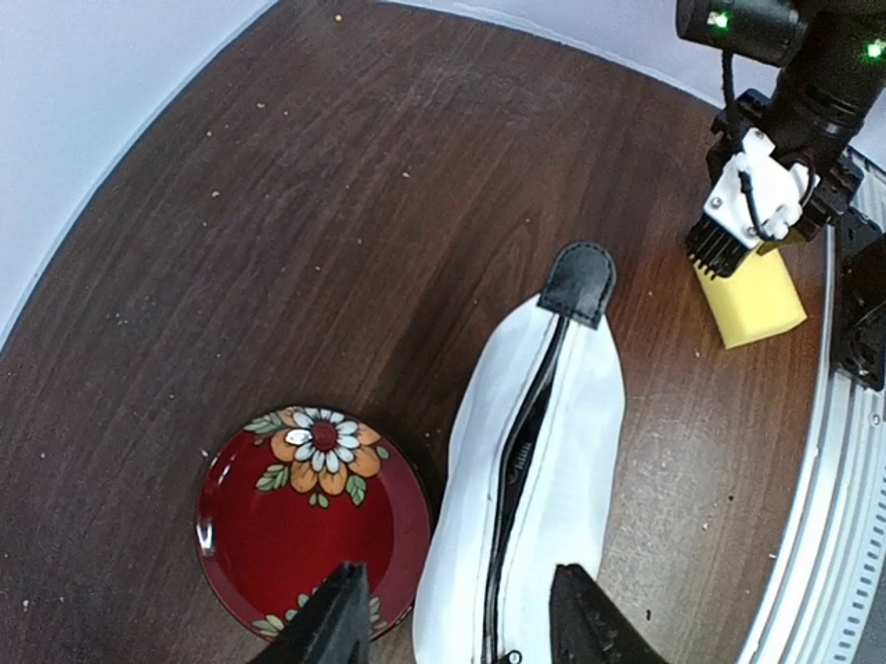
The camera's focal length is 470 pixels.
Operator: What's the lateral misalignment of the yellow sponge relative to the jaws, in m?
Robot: 0.217 to the right
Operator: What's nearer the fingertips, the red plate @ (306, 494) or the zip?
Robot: zip
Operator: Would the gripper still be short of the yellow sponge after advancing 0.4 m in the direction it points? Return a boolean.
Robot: false
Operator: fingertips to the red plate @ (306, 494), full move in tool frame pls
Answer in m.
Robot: 0.098 to the left, 0.115 down, 0.150 forward
